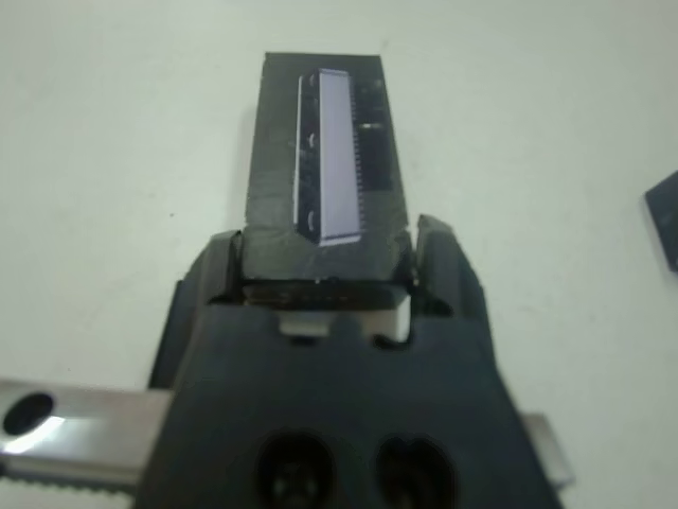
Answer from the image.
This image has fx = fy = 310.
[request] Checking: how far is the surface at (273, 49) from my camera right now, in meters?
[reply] roughly 0.202 meters
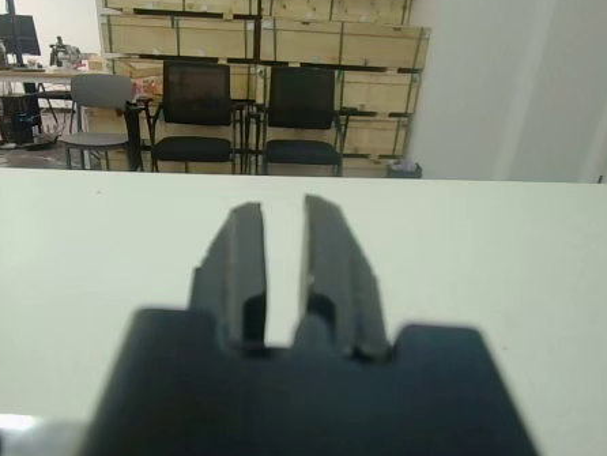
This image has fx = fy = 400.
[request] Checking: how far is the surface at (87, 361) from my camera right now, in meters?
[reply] roughly 0.251 meters
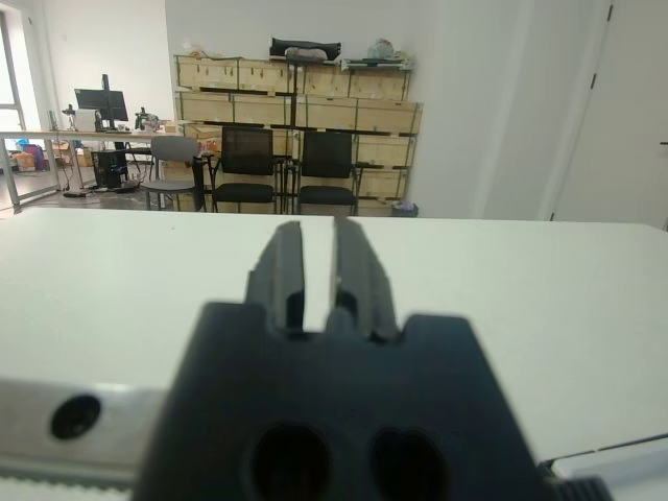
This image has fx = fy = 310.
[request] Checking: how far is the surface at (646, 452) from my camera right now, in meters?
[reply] roughly 0.158 meters
